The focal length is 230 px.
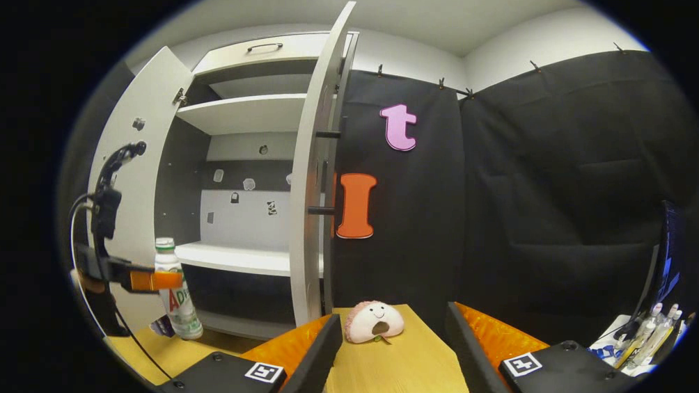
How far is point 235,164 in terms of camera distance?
83.0 cm

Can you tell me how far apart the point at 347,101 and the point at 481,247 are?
1.100 m

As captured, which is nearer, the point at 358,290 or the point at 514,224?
the point at 514,224

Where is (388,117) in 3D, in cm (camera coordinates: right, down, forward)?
(18.9, -48.2, 110.2)

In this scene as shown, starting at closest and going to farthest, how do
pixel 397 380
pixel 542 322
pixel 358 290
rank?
1. pixel 397 380
2. pixel 542 322
3. pixel 358 290

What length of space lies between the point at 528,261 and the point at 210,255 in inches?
45.28

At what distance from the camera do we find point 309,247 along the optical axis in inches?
10.71

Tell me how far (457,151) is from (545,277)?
0.853 meters

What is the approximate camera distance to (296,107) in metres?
0.609

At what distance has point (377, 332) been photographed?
0.638 meters

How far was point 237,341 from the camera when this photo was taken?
57.7cm

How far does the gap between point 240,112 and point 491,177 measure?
3.643 ft

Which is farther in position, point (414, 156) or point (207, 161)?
point (414, 156)

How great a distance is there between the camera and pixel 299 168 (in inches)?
8.90

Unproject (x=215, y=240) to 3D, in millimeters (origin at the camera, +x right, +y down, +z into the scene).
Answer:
(-569, 186, 794)

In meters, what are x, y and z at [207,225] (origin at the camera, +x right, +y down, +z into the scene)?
(-0.607, 0.115, 0.794)

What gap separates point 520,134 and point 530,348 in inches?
42.99

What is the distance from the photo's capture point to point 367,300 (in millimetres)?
968

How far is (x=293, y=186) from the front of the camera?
0.223m

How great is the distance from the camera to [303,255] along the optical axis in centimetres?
22.0

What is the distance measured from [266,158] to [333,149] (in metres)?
0.466

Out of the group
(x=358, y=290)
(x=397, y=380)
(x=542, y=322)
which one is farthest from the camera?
(x=358, y=290)

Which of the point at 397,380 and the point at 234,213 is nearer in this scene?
the point at 397,380
